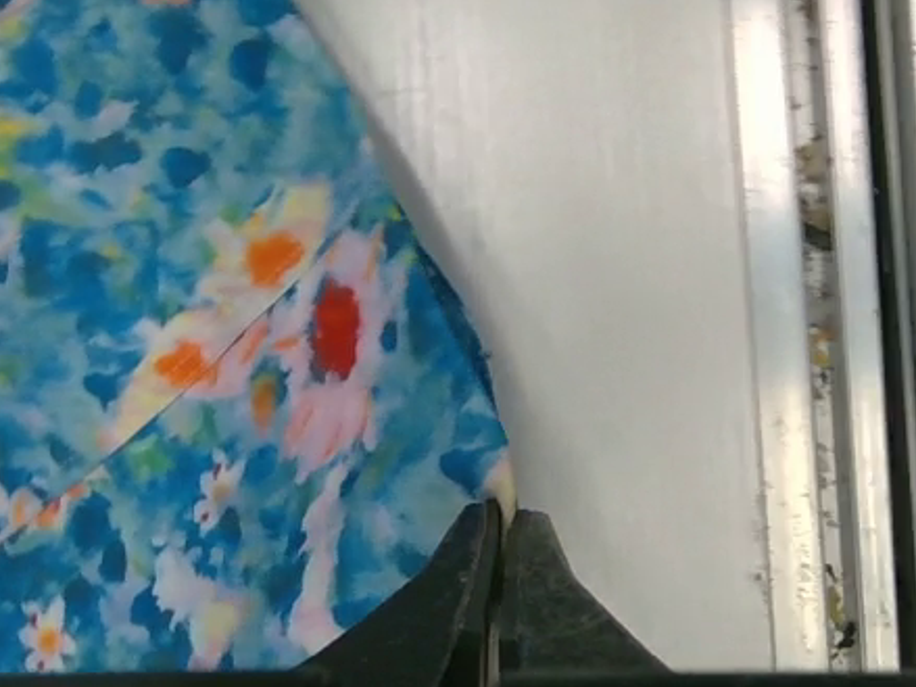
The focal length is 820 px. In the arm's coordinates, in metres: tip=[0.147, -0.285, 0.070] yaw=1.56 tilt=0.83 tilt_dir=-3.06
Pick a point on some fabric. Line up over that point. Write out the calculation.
Fabric: pixel (184, 416)
Spot straight below the gripper: (538, 482)
Gap right in the image: about -0.079 m
Gap up in the image: about 0.018 m
Image right, in the arm's axes = (cos(yaw), sin(yaw)) = (cos(1.56), sin(1.56)) = (0.011, 1.000)
Image up, in the arm's axes = (-sin(yaw), cos(yaw)) = (-1.000, 0.011)
Move = gap right * image right + gap up * image up = -0.079 * (0.011, 1.000) + 0.018 * (-1.000, 0.011) = (-0.019, -0.079) m
Goal = tip + move = (0.147, -0.285) + (-0.019, -0.079) = (0.128, -0.364) m
Length of the move = sqrt((-0.019)^2 + (-0.079)^2) = 0.081 m
Lined up to begin with (within 0.02 m)? 0.081 >= 0.02, so no
